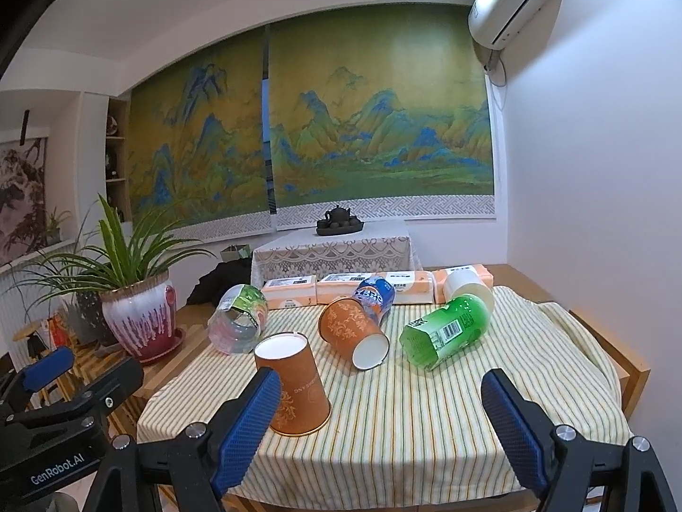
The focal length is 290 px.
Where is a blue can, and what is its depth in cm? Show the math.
Position in the image: (375, 296)
Edges: (360, 282), (389, 309)
Size in the image = √((389 − 360)² + (309 − 282)²) = 40 px
Physical size ≈ 6.6 cm
Distance from the camera = focal length × physical size / size in the image = 290 × 6.6 / 40 = 47.9 cm
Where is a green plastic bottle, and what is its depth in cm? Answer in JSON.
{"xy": [445, 333], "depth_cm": 33.9}
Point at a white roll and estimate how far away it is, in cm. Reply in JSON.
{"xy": [466, 288], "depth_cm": 42.9}
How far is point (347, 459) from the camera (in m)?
0.227
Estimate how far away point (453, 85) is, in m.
1.532
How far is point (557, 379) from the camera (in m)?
0.289
